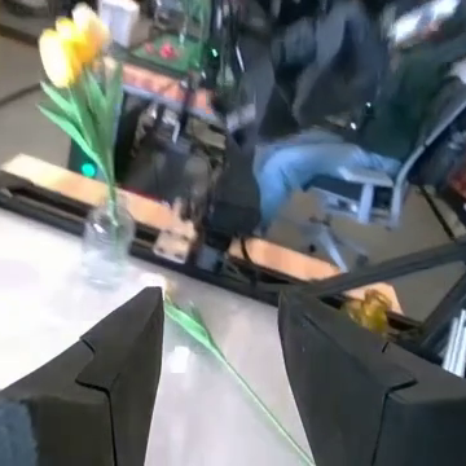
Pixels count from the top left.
How wide must the gripper open to fit around the vase?
=> 6.4 cm
the depth at the vase?
=> 55.0 cm
